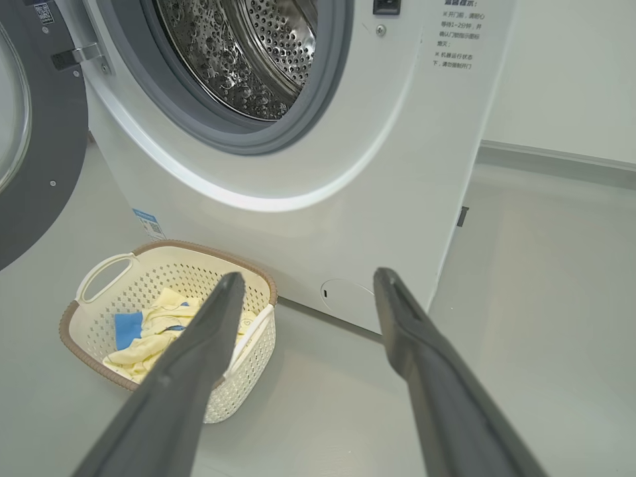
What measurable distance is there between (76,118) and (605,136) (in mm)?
1028

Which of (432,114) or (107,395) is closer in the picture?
(432,114)

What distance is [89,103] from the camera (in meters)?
0.47

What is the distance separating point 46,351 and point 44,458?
0.631 ft

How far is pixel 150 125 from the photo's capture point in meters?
0.46

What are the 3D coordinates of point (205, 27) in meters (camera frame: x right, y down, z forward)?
(-0.157, -0.297, 0.454)

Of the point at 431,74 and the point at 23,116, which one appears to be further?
the point at 23,116

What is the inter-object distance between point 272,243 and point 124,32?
0.32 metres

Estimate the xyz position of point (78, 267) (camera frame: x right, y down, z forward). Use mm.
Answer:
(-527, 64, 708)

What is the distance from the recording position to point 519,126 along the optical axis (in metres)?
0.80

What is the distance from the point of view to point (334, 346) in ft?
1.74

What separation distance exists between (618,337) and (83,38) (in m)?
0.88

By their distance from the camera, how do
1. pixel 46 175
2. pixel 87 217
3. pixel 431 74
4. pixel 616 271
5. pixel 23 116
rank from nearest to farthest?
pixel 431 74
pixel 23 116
pixel 46 175
pixel 616 271
pixel 87 217

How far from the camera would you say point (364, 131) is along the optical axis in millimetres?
319

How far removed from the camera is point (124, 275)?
516 millimetres

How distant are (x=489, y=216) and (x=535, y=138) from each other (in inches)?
9.75

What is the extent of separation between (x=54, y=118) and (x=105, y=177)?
2.267 ft

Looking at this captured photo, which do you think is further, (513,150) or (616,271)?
(513,150)

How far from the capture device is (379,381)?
484 millimetres

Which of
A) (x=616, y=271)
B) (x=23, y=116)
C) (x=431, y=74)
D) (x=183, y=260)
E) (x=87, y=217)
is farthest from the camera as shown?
(x=87, y=217)

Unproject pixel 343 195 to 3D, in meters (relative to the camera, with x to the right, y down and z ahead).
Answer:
(0.029, -0.047, 0.364)

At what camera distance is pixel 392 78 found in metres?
0.28

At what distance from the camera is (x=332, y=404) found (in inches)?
18.27
